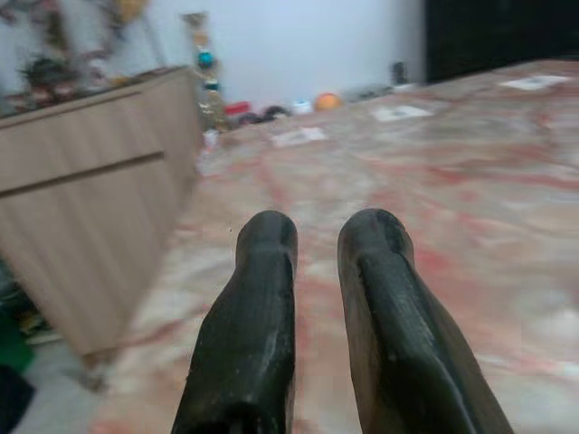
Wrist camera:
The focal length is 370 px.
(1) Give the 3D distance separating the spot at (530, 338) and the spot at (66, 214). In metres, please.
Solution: 1.103 m or so.
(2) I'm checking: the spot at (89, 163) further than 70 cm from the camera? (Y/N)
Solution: Y
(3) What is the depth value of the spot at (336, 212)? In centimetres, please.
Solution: About 44.0 cm from the camera.
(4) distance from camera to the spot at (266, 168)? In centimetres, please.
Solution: The depth is 63.9 cm.
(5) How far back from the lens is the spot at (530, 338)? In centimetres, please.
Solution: Roughly 23.4 cm from the viewpoint.
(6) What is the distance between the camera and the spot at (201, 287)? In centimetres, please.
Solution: I'd estimate 36.6 cm.
